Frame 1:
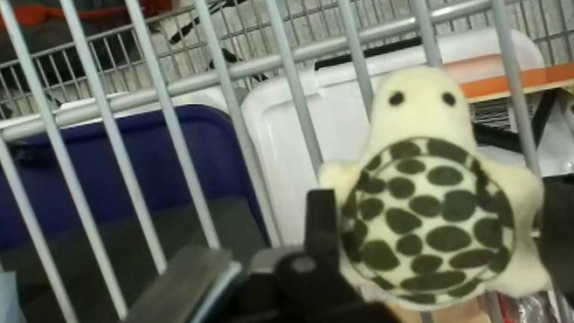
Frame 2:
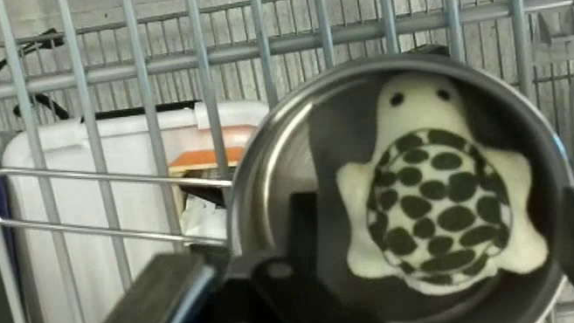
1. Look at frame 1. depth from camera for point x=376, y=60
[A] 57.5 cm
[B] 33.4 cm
[A]
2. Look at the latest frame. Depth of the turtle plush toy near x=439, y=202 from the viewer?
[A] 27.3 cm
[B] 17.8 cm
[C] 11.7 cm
[B]
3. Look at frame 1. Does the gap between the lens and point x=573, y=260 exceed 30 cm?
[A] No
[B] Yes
[A]
